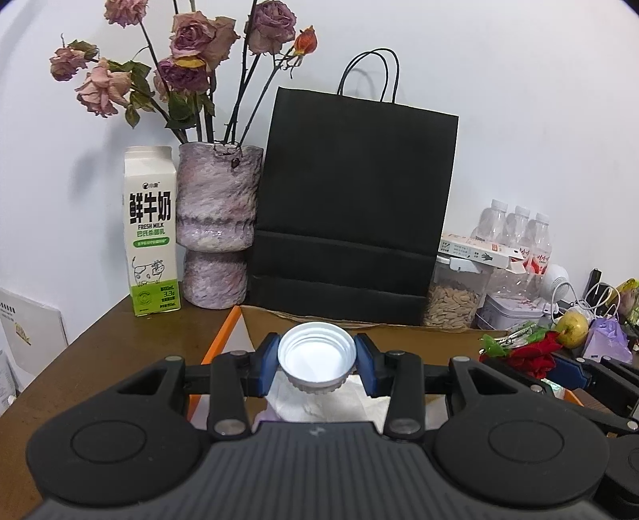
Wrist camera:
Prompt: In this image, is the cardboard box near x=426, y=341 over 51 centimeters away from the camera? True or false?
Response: false

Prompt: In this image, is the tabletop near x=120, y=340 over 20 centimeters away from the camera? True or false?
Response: true

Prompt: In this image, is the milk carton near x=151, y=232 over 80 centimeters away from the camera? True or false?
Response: false

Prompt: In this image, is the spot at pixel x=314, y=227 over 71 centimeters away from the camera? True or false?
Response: false

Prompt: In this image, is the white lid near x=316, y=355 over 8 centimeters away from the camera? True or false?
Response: true

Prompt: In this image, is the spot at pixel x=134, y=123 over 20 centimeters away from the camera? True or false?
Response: true

